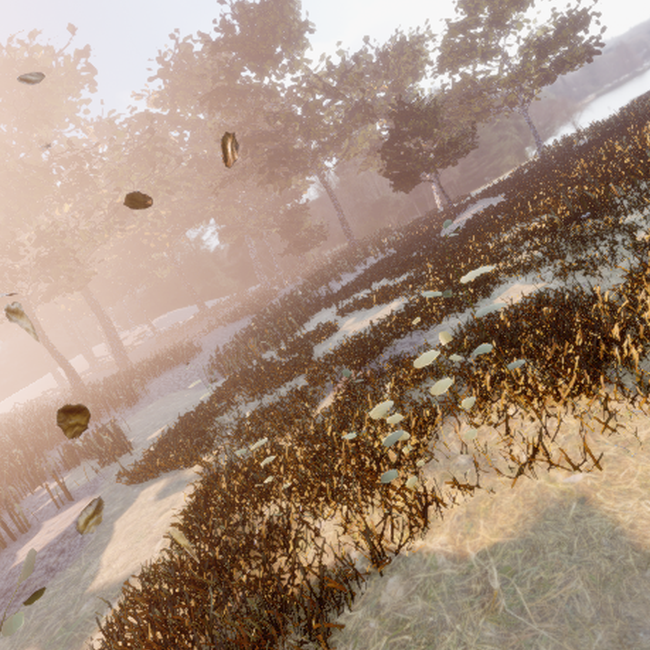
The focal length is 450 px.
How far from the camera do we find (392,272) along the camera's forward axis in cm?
2237

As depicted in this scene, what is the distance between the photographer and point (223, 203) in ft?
210

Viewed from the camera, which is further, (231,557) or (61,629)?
(61,629)

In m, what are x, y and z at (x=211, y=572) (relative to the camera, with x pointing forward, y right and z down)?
(6.72, -1.56, 3.37)

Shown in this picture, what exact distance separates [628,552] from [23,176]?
4257cm

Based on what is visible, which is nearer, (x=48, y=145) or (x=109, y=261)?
(x=48, y=145)

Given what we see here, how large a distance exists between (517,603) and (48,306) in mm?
77201

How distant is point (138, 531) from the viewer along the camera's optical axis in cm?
1036

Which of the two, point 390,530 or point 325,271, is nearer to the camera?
point 390,530

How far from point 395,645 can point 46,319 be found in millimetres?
70841

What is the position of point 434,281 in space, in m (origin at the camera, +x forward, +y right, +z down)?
(16.55, 4.02, -1.69)

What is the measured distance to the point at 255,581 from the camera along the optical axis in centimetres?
625

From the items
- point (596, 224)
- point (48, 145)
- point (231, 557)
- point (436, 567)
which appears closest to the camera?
point (436, 567)

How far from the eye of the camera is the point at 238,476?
9.58m

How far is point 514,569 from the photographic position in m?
4.77

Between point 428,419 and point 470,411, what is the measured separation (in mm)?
709

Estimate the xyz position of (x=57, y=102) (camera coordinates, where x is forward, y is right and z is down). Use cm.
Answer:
(4391, -2720, -2272)

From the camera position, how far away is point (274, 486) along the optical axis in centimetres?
845

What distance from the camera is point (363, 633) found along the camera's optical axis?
4990 mm

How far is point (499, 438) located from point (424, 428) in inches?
48.7

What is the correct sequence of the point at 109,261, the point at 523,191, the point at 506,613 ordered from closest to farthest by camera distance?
the point at 506,613 < the point at 523,191 < the point at 109,261

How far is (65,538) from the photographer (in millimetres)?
12407

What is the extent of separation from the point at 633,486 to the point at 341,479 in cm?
375
